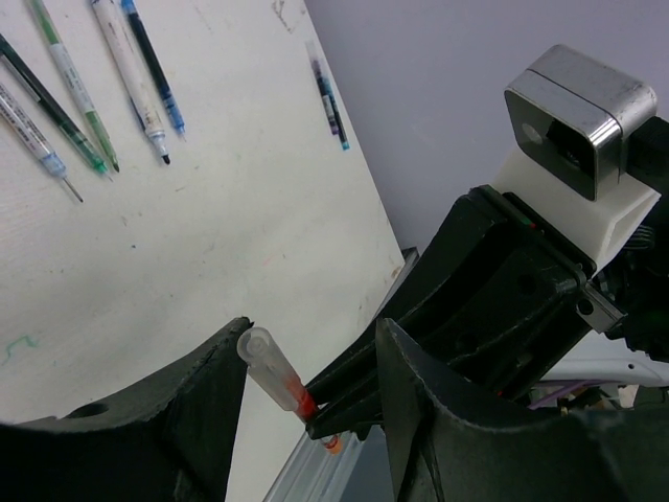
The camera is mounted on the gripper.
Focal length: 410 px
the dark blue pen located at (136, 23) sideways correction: 6 inches left.
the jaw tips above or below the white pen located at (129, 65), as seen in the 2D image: Below.
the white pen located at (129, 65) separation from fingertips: 12 inches.
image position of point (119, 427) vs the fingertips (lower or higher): Lower.
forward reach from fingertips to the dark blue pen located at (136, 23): 12 inches.
